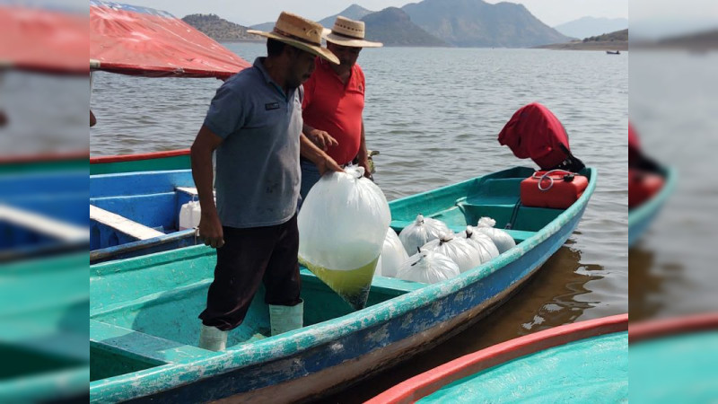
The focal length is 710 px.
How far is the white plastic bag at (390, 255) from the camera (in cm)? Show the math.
Opposite edges: (391, 227), (376, 276)
True size ≈ 35.2 cm
Size in pixels = √((391 − 376)² + (276 − 227)²) = 51 px
Distance = focal length × true size ÷ size in pixels = 710 × 35.2 ÷ 51 = 490.0 cm
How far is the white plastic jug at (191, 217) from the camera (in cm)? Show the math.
Opposite edges: (189, 201), (189, 229)
True size ≈ 25.7 cm
Size in pixels = 229 − 201 = 28 px
Distance = focal length × true size ÷ size in pixels = 710 × 25.7 ÷ 28 = 651.7 cm
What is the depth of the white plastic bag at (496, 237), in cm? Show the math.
Opposite edges: (480, 217), (510, 249)
True size ≈ 33.7 cm
Size in pixels = √((510 − 480)² + (249 − 217)²) = 44 px
Distance = focal length × true size ÷ size in pixels = 710 × 33.7 ÷ 44 = 543.8 cm
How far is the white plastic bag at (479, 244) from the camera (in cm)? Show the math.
Opposite edges: (466, 226), (492, 258)
True size ≈ 30.3 cm
Size in pixels = √((492 − 466)² + (258 − 226)²) = 41 px
Distance = focal length × true size ÷ size in pixels = 710 × 30.3 ÷ 41 = 524.7 cm
